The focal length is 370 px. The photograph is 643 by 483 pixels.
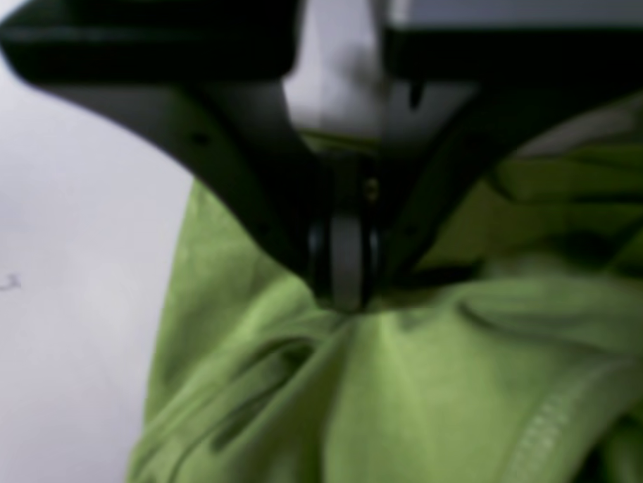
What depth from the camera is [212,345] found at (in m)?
0.11

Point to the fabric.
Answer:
(421,387)

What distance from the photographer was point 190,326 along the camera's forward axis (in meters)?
0.11

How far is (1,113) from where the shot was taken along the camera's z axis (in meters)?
0.11

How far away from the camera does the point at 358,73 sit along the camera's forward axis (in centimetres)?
10.8

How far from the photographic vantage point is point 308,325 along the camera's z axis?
104mm

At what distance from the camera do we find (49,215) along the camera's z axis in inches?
4.33

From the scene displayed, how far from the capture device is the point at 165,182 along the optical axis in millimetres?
110

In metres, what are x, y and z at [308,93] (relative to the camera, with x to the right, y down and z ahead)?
(-0.004, -0.042, 0.108)

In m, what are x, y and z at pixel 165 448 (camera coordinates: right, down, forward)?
(-0.042, 0.056, 0.105)

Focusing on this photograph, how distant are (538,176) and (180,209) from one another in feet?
0.33

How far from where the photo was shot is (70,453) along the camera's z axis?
11.8 centimetres

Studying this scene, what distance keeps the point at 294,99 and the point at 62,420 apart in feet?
0.38

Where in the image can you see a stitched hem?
(548, 423)

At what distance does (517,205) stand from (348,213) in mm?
50

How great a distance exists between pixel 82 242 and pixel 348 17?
0.322 feet
